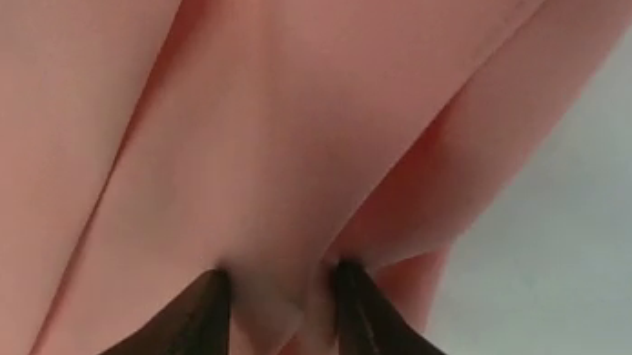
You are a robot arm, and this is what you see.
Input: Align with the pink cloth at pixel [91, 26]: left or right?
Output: Left, I think.
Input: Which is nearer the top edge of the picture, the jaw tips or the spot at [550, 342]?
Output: The jaw tips are nearer the top of the picture than the spot at [550, 342].
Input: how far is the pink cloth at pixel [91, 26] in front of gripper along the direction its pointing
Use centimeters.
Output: 2.3 cm from the fingertips.
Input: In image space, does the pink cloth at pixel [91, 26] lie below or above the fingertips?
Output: The pink cloth at pixel [91, 26] appears above the fingertips in the photo.
